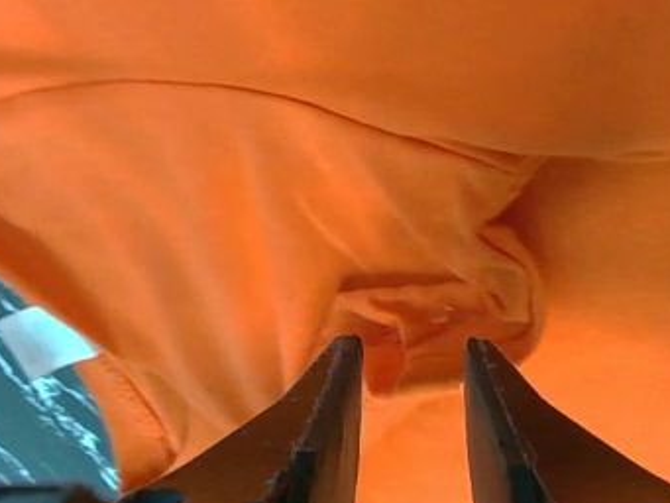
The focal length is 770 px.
**Question:** Hit the white sewn-in label at [40, 338] from its right side, as seen in the image: would it move toward the picture's middle?
**Answer:** No.

**Question:** For someone behind the camera facing the same way, is the orange t-shirt at [637, 83] on their left-hand side?
**Answer:** No.

